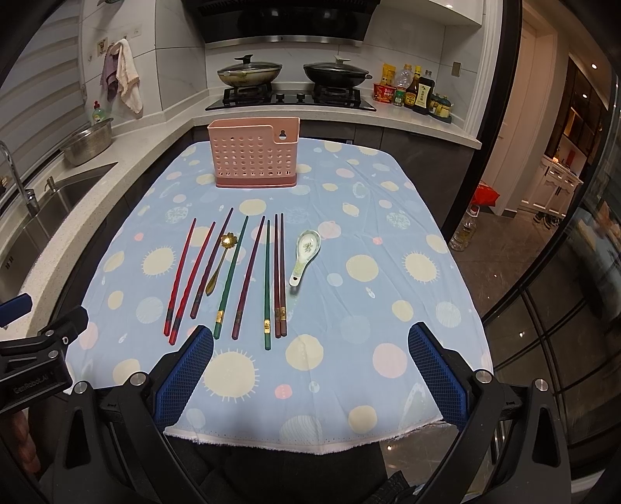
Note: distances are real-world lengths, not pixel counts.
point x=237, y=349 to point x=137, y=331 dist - 15.6 centimetres
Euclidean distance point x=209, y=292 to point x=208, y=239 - 11.5 centimetres
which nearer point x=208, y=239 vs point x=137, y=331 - point x=137, y=331
